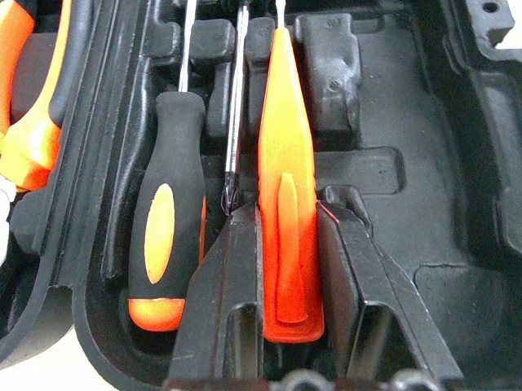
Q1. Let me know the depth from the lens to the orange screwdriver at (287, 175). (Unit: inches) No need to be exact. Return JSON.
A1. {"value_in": 3}

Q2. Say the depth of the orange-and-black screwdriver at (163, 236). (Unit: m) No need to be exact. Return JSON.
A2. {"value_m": 0.09}

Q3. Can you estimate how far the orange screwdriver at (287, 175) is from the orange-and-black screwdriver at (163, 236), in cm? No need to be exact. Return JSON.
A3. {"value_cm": 4}

